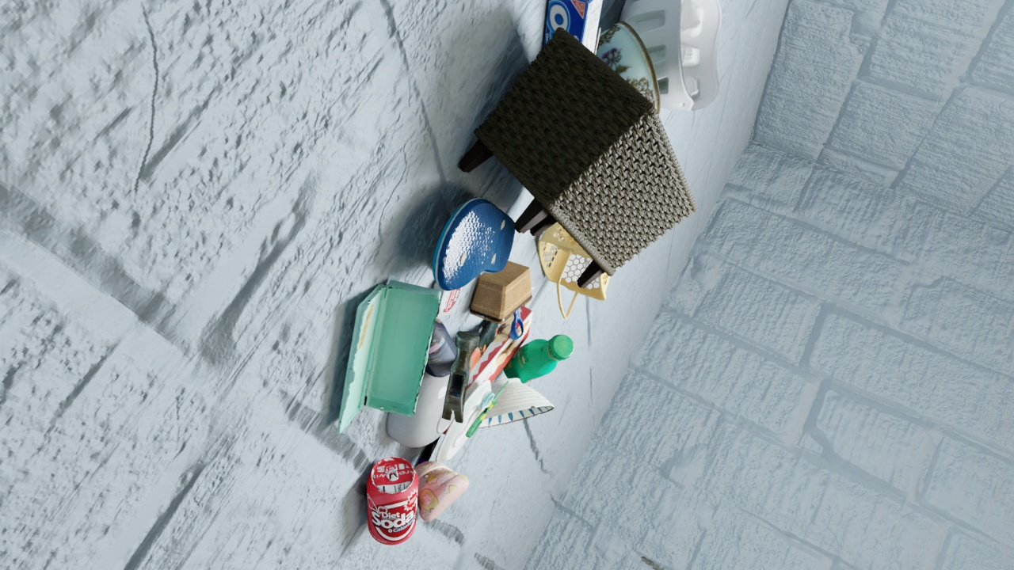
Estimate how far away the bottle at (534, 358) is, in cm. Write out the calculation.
Opposite edges: (505, 374), (572, 341)
Real size parallel to the image plane ≈ 13.9 cm
Size in pixels = √((572 - 505)² + (374 - 341)²) = 75 px
Focal length ≈ 730 px
Distance from the camera = focal length × real size / size in pixels = 730 × 13.9 / 75 = 135.3 cm
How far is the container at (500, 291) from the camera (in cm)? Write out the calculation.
Opposite edges: (472, 293), (531, 293)
Real size parallel to the image plane ≈ 9.4 cm
Size in pixels = 531 - 472 = 59 px
Distance from the camera = focal length × real size / size in pixels = 730 × 9.4 / 59 = 116.3 cm
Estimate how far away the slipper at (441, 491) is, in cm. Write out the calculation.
Opposite edges: (430, 461), (430, 521)
Real size parallel to the image plane ≈ 9.9 cm
Size in pixels = 521 - 461 = 60 px
Distance from the camera = focal length × real size / size in pixels = 730 × 9.9 / 60 = 120.5 cm
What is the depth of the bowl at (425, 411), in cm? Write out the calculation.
Opposite edges: (449, 376), (393, 440)
Real size parallel to the image plane ≈ 12.7 cm
Size in pixels = √((449 - 393)² + (440 - 376)²) = 85 px
Distance from the camera = focal length × real size / size in pixels = 730 × 12.7 / 85 = 109.1 cm
